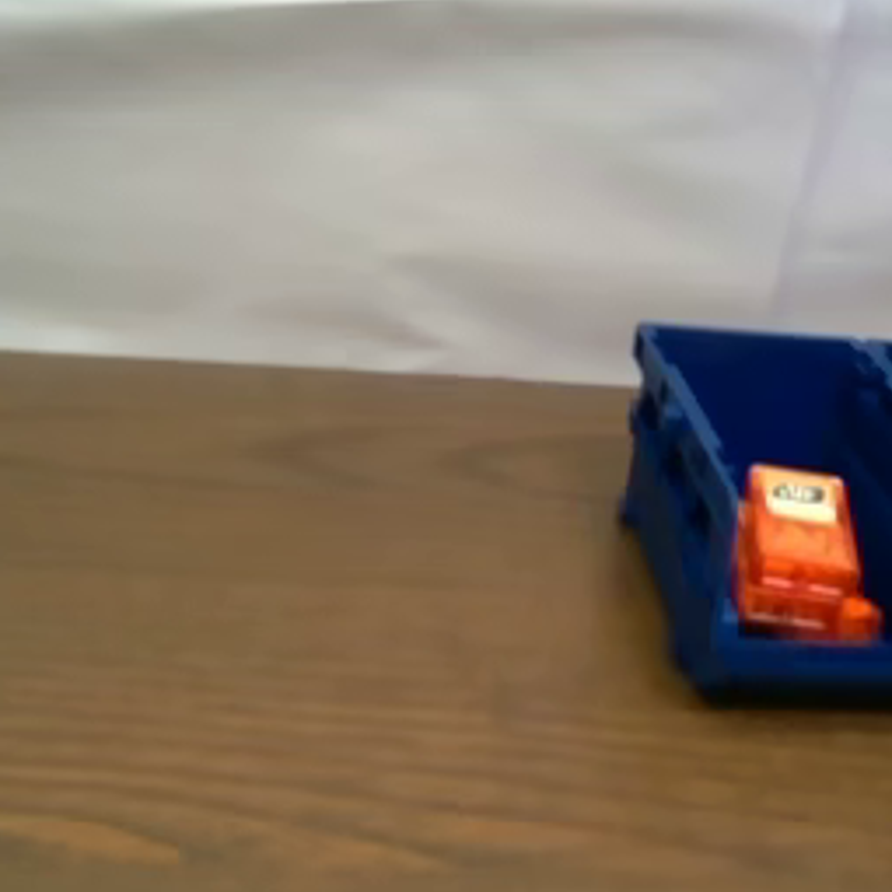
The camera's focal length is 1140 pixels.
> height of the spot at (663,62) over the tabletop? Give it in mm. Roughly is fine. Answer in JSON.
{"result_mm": 167}
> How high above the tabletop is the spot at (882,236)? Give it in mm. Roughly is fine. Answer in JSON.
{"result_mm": 92}
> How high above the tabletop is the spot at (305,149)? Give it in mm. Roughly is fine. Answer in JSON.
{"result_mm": 114}
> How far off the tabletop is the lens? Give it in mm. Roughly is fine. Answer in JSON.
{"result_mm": 249}
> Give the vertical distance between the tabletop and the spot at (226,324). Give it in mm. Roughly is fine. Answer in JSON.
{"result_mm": 21}
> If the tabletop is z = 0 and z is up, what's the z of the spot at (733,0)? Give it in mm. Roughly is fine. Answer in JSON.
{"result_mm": 196}
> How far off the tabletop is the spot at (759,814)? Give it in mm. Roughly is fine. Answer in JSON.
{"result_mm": 0}
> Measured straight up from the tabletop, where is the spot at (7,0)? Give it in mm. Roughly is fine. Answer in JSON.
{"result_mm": 171}
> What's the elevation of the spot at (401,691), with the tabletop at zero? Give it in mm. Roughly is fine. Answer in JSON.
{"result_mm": 0}
